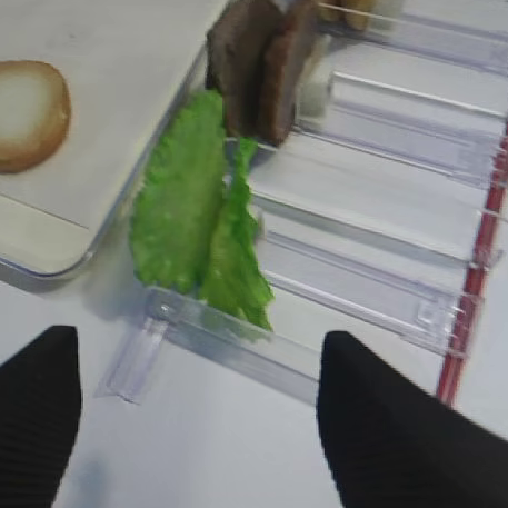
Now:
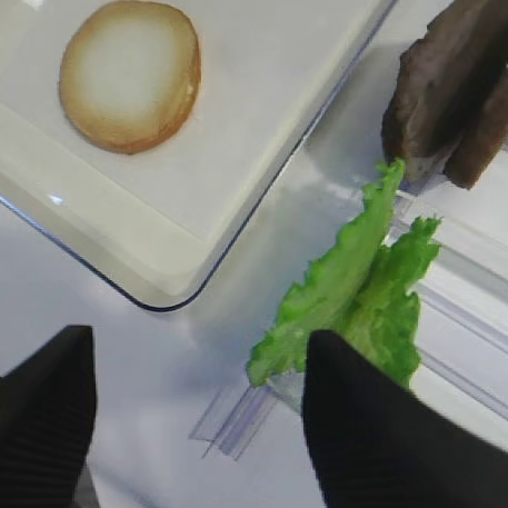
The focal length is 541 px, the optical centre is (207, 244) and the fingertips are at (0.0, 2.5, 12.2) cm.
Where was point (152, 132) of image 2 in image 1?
[34, 147]
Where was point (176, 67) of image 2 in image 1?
[49, 101]
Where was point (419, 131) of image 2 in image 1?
[230, 88]
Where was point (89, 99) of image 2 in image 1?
out of view
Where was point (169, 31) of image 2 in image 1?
[41, 78]
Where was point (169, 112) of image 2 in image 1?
[46, 131]
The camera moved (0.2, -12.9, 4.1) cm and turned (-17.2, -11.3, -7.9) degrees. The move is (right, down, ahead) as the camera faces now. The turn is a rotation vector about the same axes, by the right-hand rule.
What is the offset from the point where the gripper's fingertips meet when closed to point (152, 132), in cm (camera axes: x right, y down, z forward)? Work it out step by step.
Match in image 1: (34, 147)
Lens distortion: small
Corrected for the turn = (34, 147) rotated by (17.2, 11.3, 7.9) degrees = (161, -46)
Disparity in y = -46 - 132 = -178 px
Pixels from centre = -46 - 244 = -290 px
Depth = (focal length * move down - pixels from centre * move ahead) / disparity = (541 * (-12.9) - (-290) * 4.1) / (-178) = (-6978.9 - (-1189)) / (-178) = -5789.9 / (-178) = 32.5 cm
Right of the camera = (x - centre x) * depth / focal length = (152 - 207) * 32.5 / 541 = -3.3 cm
Down from the camera = (y - centre y) * depth / focal length = (132 - 244) * 32.5 / 541 = -6.7 cm
From the fingertips = (right, down, depth) - fingertips = (-3.3, -6.7, 32.5) - (0.0, 2.5, 12.2) = (-3.3, -9.2, 20.3) cm
Would the fingertips close on that exact spot? no
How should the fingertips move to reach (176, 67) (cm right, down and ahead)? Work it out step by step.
Match in image 1: (49, 101)
Lens distortion: small
Corrected for the turn = (49, 101) rotated by (17.2, 11.3, 7.9) degrees = (181, -101)
Disparity in y = -101 - 67 = -168 px
Pixels from centre = -101 - 244 = -345 px
Depth = (focal length * move down - pixels from centre * move ahead) / disparity = (541 * (-12.9) - (-345) * 4.1) / (-168) = (-6978.9 - (-1414.5)) / (-168) = -5564.4 / (-168) = 33.1 cm
Right of the camera = (x - centre x) * depth / focal length = (176 - 207) * 33.1 / 541 = -1.9 cm
Down from the camera = (y - centre y) * depth / focal length = (67 - 244) * 33.1 / 541 = -10.8 cm
From the fingertips = (right, down, depth) - fingertips = (-1.9, -10.8, 33.1) - (0.0, 2.5, 12.2) = (-1.9, -13.3, 20.9) cm
Would the fingertips close on that exact spot? no
